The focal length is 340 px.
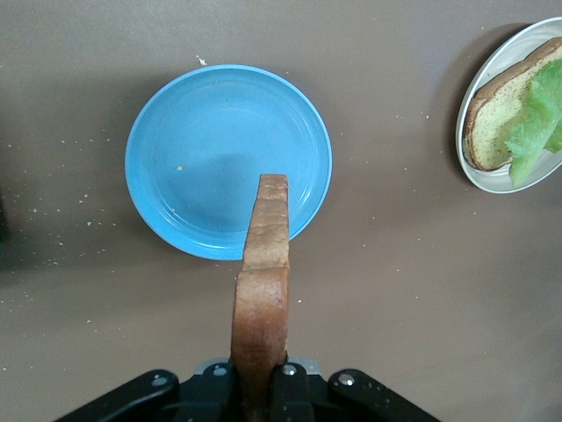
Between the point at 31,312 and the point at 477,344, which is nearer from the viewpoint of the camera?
the point at 31,312

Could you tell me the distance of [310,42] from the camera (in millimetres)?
319

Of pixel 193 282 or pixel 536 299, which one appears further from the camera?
pixel 536 299

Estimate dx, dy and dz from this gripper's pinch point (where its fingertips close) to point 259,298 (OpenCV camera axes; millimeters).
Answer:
(2, -33, -44)

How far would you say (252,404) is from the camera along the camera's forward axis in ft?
0.389

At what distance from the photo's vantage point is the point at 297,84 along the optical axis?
333 mm

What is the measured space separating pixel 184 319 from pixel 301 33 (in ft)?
1.140

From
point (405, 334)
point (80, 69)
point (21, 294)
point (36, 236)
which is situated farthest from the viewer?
point (405, 334)

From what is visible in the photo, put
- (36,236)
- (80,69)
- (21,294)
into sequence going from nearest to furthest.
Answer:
(80,69) → (36,236) → (21,294)

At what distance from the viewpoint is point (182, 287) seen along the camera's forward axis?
1.320 feet

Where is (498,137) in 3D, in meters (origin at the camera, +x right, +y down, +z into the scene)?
(0.253, -0.091, 0.398)

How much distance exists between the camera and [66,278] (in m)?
0.359

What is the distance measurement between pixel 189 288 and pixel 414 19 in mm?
378

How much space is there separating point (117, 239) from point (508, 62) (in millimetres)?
471

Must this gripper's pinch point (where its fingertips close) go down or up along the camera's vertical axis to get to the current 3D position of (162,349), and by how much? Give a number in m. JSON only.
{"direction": "down", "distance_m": 0.111}

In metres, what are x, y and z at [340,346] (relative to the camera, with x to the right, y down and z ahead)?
(0.086, 0.203, 0.523)

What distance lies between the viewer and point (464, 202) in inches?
18.07

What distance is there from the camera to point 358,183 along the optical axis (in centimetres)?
40.2

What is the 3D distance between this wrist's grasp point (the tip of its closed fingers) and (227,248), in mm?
217

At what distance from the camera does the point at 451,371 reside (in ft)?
2.084

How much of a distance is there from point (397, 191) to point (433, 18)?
18.8 cm

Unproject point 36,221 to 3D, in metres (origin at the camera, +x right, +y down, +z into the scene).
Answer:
(-0.239, 0.006, 0.326)

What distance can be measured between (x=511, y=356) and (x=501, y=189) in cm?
42.6

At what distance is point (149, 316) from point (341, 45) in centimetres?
36.8

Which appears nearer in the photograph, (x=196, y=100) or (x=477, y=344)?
(x=196, y=100)

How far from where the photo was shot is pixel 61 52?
0.273 meters

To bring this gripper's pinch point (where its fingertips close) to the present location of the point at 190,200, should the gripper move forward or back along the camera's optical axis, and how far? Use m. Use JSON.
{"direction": "forward", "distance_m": 0.187}
